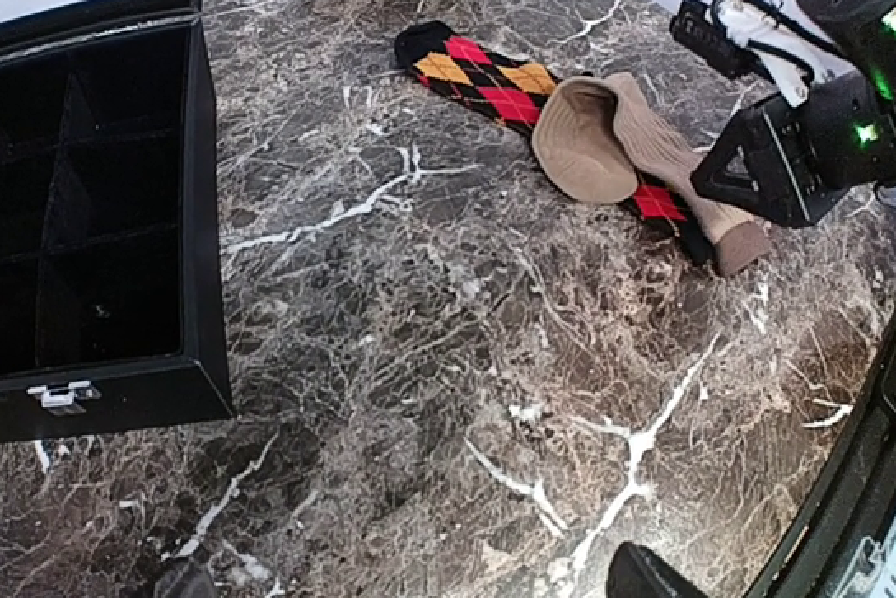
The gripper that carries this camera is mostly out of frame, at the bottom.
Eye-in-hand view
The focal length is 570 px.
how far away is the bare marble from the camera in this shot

~30.0 cm

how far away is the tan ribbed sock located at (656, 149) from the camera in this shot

~38.4 cm

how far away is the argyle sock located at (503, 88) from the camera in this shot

~41.0 cm

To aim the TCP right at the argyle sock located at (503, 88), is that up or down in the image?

up

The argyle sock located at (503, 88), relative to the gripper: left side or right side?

right

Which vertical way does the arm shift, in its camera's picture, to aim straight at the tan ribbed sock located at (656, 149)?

up

